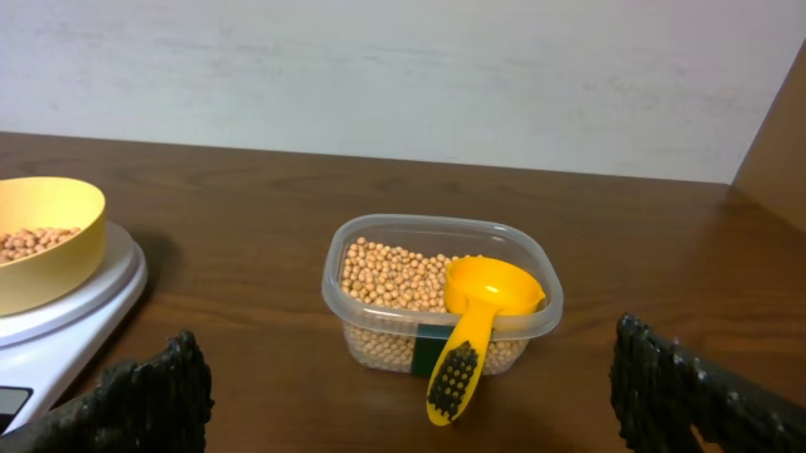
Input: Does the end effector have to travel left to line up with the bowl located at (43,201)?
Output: yes
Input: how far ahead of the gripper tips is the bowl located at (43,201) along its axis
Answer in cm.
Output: 21.8 cm
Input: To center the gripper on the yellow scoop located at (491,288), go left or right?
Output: right
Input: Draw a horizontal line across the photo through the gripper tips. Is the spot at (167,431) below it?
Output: yes
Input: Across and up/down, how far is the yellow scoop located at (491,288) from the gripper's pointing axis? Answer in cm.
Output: right 6.6 cm; down 9.5 cm
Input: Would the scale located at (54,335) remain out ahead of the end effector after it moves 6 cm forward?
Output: yes
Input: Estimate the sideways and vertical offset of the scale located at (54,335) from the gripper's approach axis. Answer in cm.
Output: left 22.8 cm; down 10.6 cm
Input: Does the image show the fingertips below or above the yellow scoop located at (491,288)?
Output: below
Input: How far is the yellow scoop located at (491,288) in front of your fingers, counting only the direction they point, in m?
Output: 0.180 m
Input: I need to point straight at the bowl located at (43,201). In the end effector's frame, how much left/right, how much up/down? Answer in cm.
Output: left 27.6 cm; down 4.3 cm
